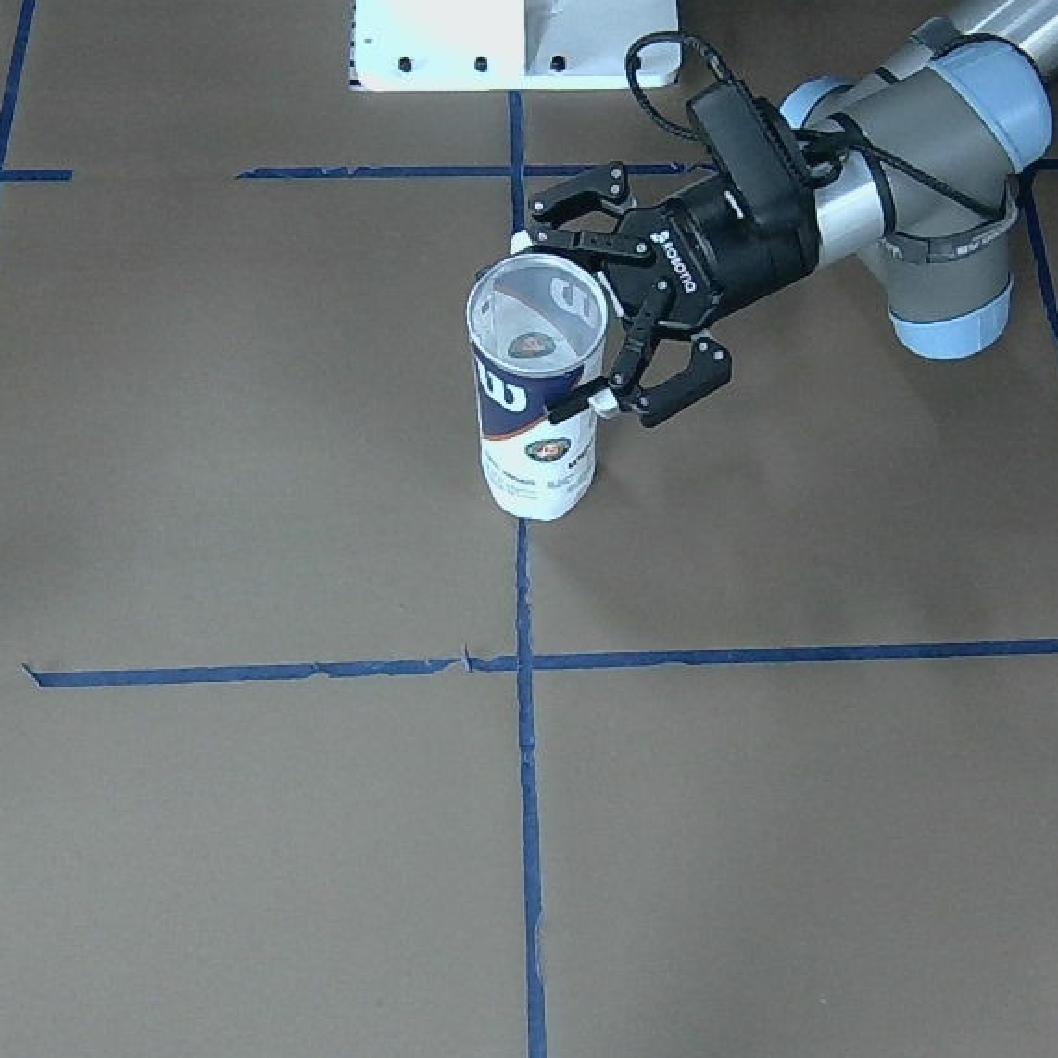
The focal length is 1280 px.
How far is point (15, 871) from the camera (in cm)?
76.9
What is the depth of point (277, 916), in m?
0.765
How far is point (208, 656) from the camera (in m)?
0.829
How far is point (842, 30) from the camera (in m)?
1.072
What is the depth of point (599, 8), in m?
1.049
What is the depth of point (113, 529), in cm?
85.8
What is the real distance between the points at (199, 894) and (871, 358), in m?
0.583
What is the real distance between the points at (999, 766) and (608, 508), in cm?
30.7
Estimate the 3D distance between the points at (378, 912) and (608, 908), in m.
0.138
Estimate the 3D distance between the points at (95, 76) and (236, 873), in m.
0.639
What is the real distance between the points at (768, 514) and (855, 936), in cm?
28.1
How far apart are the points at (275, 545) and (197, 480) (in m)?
0.075
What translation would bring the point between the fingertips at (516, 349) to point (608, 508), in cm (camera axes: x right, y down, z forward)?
5.2, 9.0, 16.2
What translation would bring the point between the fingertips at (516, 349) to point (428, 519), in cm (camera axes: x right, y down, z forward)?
-7.1, 9.7, 15.5
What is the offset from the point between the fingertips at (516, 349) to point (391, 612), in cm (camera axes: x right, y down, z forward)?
-9.1, 15.8, 12.4
